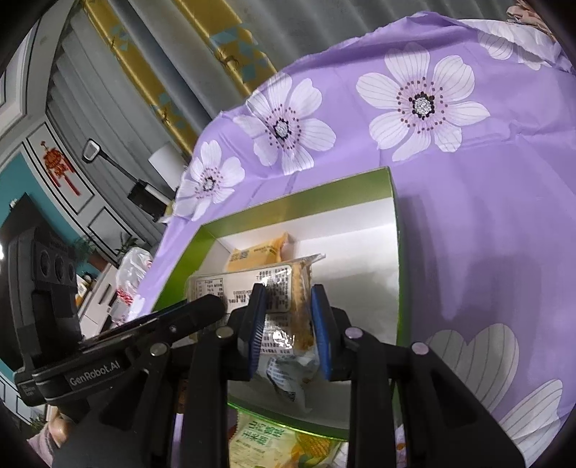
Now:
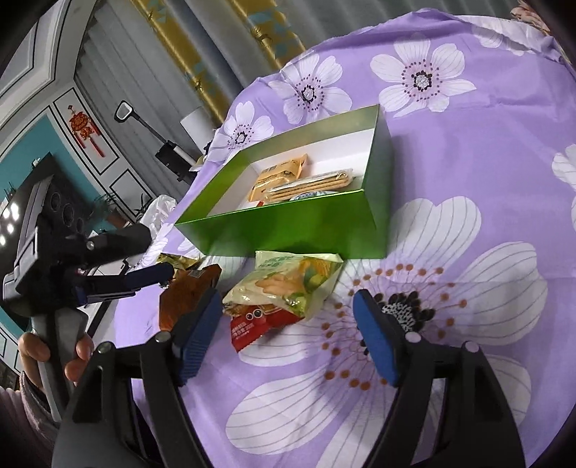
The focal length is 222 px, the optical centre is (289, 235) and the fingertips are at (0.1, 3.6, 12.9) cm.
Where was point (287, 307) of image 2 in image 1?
out of view
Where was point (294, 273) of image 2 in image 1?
[286, 463]
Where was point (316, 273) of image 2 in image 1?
[313, 457]
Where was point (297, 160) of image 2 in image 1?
[275, 244]
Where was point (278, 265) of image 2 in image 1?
[265, 443]
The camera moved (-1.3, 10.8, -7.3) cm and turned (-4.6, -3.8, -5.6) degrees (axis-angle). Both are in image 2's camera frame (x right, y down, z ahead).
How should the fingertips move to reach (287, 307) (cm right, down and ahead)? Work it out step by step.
Same point in image 1: out of view, so can't triangulate
Estimated depth: about 14.2 cm
Right of the camera: about -0.1 cm
Down from the camera: about 4.8 cm
From the fingertips = (right, down, depth) - fingertips = (-0.1, 4.8, 14.2) - (0.1, 3.6, 12.9) = (-0.2, 1.2, 1.3) cm
Would the fingertips close on that exact spot? maybe
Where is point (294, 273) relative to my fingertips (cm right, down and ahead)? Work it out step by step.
Same point in image 1: (286, 463)
Lens distortion: too large to triangulate
Estimated depth: about 16.2 cm
Right of the camera = (x - centre x) * depth / focal length = (294 - 289) * 16.2 / 222 = 0.4 cm
Down from the camera = (y - centre y) * depth / focal length = (273 - 235) * 16.2 / 222 = 2.8 cm
From the fingertips = (right, down, depth) - fingertips = (0.4, 2.8, 16.2) - (0.1, 3.6, 12.9) = (0.3, -0.8, 3.3) cm
Would the fingertips close on that exact spot? no
